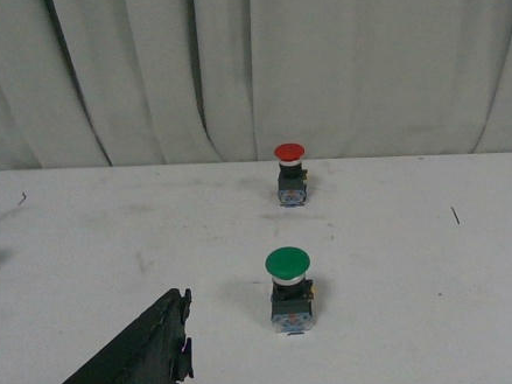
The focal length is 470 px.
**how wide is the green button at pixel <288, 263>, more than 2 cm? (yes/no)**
yes

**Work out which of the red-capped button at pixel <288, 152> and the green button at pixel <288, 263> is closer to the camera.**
the green button

